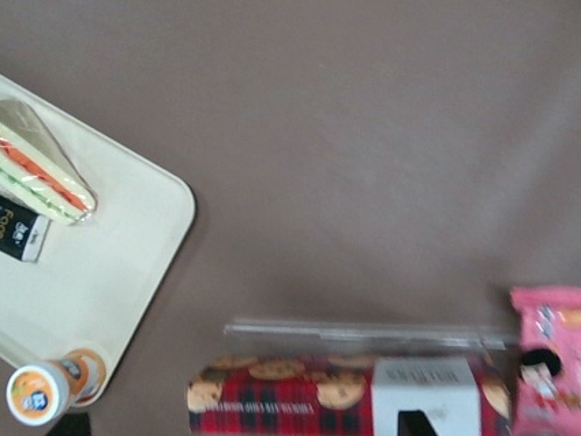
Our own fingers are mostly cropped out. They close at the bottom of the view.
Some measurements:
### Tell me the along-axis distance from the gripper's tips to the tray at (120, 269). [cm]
38.8 cm.

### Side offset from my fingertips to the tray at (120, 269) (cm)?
16.1 cm left.

